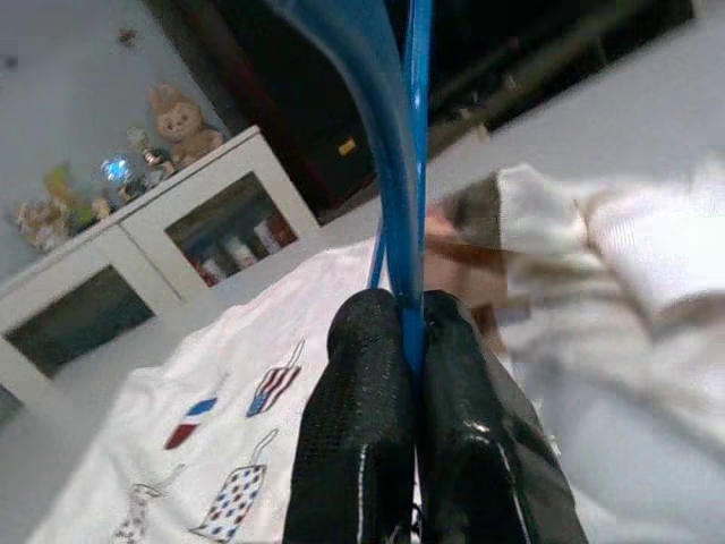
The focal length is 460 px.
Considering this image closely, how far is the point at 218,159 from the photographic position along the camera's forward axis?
42.17 inches

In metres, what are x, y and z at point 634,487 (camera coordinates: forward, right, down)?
(0.161, 0.094, 0.077)

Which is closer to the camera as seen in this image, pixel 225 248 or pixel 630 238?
pixel 630 238

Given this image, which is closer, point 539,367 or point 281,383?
point 539,367

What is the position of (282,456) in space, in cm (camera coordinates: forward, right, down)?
(27.7, -5.1, 11.2)

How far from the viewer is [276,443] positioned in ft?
0.954

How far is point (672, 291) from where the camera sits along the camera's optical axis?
7.17 inches

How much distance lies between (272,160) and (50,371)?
67.9 centimetres

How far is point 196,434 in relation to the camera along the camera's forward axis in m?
0.364

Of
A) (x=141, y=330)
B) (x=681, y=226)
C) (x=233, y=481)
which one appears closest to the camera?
(x=681, y=226)

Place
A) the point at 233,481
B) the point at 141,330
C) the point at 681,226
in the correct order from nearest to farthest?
the point at 681,226 → the point at 233,481 → the point at 141,330

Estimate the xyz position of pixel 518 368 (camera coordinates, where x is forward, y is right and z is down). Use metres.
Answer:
(0.239, 0.079, 0.051)

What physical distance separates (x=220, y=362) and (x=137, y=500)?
6.48 inches

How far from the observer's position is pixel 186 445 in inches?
14.03

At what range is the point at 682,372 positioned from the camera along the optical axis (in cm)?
18.7

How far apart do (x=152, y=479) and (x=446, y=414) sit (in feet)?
1.146

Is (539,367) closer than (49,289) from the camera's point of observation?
Yes

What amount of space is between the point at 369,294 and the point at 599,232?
161 mm

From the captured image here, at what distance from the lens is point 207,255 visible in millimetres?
1130

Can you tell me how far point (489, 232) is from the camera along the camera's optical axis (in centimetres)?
20.1

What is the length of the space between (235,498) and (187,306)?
554mm

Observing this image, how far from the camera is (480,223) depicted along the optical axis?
7.95 inches
